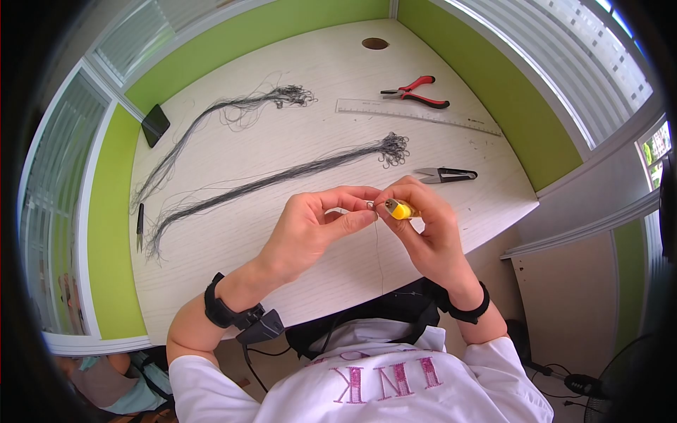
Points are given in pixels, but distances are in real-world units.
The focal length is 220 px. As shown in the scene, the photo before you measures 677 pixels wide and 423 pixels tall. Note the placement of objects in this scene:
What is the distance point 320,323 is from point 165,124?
587mm

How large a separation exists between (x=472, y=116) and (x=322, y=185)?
29.6cm

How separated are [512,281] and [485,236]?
93.1 cm

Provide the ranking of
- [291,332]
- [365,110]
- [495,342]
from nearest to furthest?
[495,342] < [365,110] < [291,332]

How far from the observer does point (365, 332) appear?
36.0 cm

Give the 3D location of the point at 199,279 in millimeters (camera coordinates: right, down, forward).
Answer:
(-228, 110, 263)

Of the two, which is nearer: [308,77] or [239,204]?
[239,204]

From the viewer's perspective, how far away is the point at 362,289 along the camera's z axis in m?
0.260

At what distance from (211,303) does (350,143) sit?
28.2 centimetres

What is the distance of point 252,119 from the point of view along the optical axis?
1.103 ft

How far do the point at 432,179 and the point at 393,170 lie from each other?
0.059 metres

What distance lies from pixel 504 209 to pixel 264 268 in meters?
0.339

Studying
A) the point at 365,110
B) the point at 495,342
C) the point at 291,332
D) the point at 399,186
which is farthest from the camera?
the point at 291,332

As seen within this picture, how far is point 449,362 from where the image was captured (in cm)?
20.1

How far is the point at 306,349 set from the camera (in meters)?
0.389

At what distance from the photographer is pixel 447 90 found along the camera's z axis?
0.343 m

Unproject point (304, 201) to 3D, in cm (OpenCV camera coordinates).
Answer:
(-4.0, -0.6, 19.4)

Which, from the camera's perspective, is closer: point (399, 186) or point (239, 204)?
point (399, 186)

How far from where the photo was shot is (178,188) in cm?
30.7

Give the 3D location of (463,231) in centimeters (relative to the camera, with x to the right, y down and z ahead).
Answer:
(16.3, 3.3, 27.6)

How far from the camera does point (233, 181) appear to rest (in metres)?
0.308

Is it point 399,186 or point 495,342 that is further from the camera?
point 495,342

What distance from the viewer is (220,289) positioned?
7.31 inches
